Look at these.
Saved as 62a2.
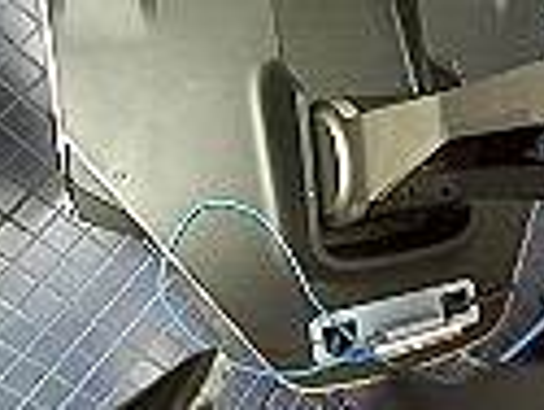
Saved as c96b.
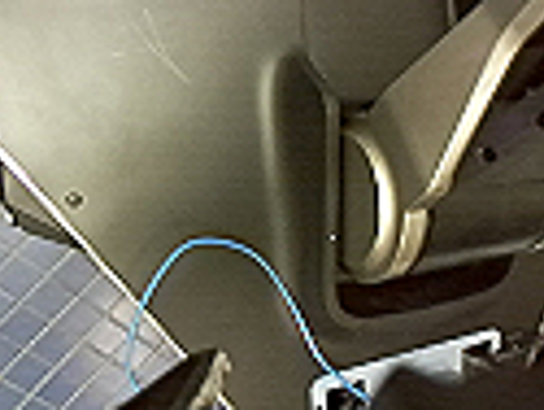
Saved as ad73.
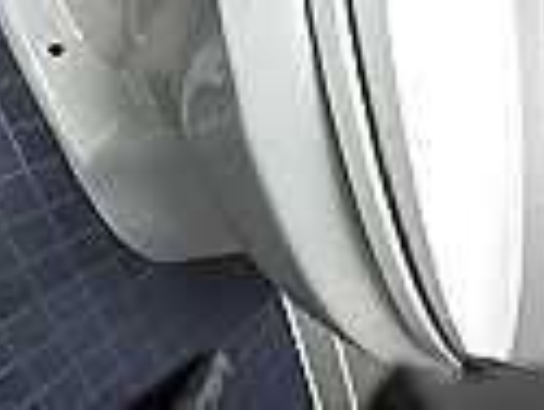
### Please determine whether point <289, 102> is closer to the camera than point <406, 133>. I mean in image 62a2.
No.

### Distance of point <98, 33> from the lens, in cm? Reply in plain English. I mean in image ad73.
Point <98, 33> sits about 50.1 centimetres away.

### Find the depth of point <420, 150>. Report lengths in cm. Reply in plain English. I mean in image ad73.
Its depth is about 20.6 centimetres.

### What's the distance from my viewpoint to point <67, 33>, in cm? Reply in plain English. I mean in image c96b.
The depth is 25.5 centimetres.

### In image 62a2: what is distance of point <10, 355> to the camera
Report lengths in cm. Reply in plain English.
I'd estimate 61.6 centimetres.

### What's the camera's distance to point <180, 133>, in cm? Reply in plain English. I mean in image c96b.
About 28.5 centimetres.

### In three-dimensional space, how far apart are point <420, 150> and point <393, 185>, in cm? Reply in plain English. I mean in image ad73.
Roughly 2.3 centimetres in a straight line.

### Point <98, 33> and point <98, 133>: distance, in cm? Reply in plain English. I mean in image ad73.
Somewhere around 12.6 centimetres.

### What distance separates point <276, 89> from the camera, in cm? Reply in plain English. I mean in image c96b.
Approximately 30.3 centimetres.

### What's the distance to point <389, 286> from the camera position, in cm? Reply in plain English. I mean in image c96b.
Roughly 37.5 centimetres.

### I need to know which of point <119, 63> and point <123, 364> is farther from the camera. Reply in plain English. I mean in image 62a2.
Point <123, 364>, by depth.

